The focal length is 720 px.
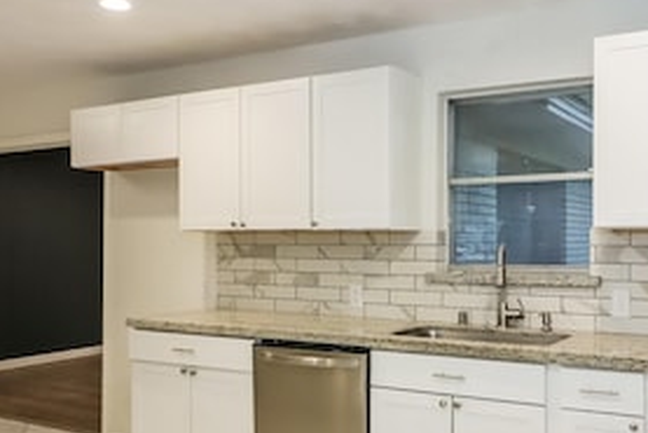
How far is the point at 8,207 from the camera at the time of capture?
7.73 m

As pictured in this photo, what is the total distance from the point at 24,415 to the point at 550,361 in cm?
457

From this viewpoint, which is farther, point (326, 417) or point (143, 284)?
point (143, 284)

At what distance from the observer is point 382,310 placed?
3.65m

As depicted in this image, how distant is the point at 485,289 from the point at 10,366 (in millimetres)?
6045

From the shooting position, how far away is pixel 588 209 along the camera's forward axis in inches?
123

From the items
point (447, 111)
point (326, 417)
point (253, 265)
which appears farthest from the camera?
point (253, 265)

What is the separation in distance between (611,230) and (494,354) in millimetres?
857

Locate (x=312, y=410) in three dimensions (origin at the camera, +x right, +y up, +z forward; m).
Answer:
(-0.04, -0.84, 3.06)

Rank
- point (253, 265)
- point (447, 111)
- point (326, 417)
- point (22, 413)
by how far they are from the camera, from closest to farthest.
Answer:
point (326, 417), point (447, 111), point (253, 265), point (22, 413)

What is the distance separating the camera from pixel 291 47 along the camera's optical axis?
4.06m

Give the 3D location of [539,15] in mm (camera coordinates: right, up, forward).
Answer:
(977, 894, 3251)

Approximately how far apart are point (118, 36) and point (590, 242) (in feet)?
8.51

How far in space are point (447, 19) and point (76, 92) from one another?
8.80ft

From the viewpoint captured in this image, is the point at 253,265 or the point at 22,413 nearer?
the point at 253,265

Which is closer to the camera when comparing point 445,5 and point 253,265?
point 445,5

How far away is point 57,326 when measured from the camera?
827 cm

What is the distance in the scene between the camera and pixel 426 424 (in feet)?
9.10

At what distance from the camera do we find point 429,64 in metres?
3.58

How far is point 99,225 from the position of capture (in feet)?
28.2

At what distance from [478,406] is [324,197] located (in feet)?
4.34

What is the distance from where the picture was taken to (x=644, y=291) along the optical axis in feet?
9.51

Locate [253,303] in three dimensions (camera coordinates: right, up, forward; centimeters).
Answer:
(-39, -51, 417)
